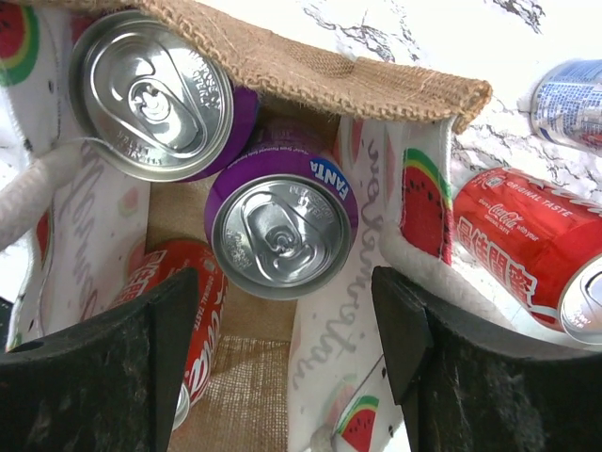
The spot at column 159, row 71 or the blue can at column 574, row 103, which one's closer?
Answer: spot at column 159, row 71
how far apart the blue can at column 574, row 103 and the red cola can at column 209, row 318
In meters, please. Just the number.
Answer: 0.238
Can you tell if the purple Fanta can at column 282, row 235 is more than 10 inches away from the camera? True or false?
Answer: False.
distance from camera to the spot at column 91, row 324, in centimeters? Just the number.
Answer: 8.9
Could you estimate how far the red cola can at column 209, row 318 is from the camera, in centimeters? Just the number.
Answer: 20.6
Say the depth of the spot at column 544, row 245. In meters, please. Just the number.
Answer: 0.176
